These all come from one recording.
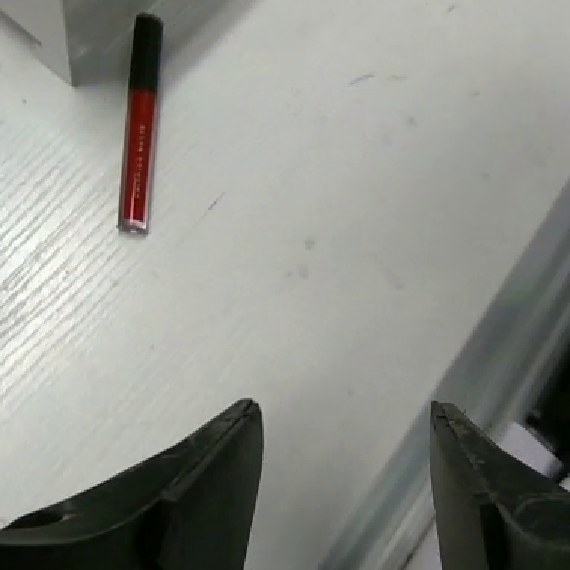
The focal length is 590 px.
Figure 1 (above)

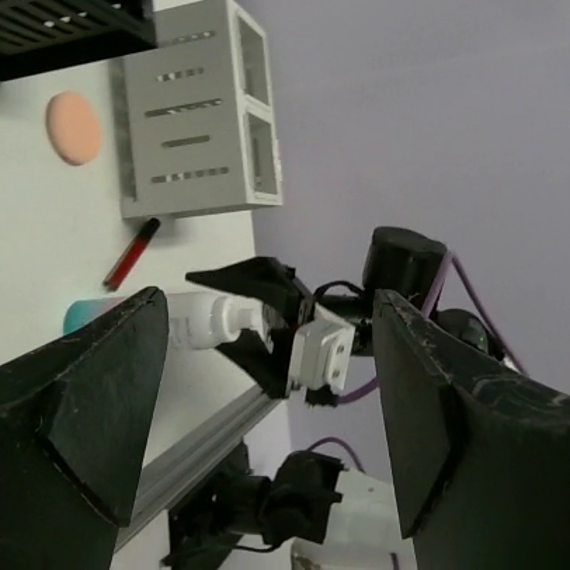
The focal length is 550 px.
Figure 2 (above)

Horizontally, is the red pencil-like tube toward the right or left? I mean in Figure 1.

Left.

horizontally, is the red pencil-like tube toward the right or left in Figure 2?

Left.

